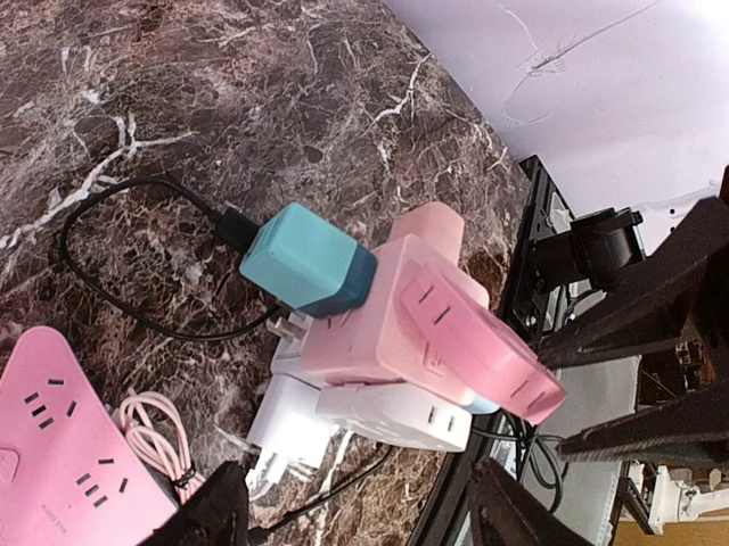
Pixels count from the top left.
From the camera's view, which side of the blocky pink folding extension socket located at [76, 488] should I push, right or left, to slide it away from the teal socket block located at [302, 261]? right
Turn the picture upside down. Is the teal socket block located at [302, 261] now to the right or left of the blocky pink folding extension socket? left
